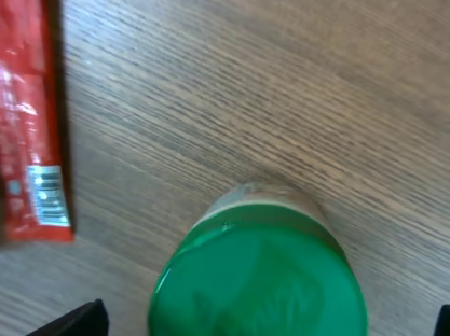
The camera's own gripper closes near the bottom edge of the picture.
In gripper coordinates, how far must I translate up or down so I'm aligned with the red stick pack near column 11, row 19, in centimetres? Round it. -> 8 centimetres up
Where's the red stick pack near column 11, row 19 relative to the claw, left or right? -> left
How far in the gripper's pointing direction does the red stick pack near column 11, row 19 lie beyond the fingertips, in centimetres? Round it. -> approximately 10 centimetres
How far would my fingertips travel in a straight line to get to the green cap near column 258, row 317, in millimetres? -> approximately 4 millimetres
